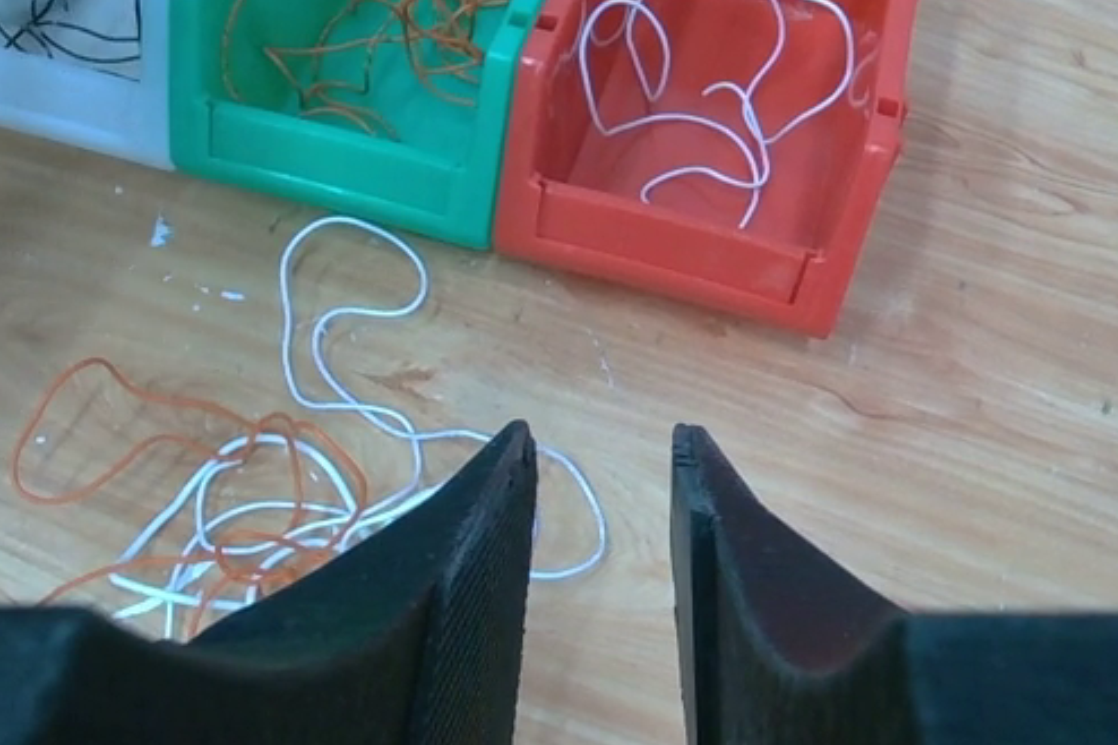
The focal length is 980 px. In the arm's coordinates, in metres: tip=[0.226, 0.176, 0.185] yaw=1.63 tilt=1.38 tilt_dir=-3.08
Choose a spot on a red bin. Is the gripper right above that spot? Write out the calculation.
Red bin: at (668, 250)
Going straight down, the gripper lands at: (613, 660)
Offset right in the image ≈ 0.016 m
Offset up in the image ≈ 0.124 m
Image right, in the arm's axes = (cos(yaw), sin(yaw)) = (cos(1.63), sin(1.63)) = (-0.059, 0.998)
Image up, in the arm's axes = (-sin(yaw), cos(yaw)) = (-0.998, -0.059)
Move = offset right · image right + offset up · image up = 0.016 · (-0.059, 0.998) + 0.124 · (-0.998, -0.059) = (-0.125, 0.009) m
Target = tip + move = (0.226, 0.176) + (-0.125, 0.009) = (0.101, 0.185) m
Length of the move = √((-0.125)² + 0.009²) = 0.125 m
Lined up (within 0.02 m)? 0.125 ≥ 0.02, so no
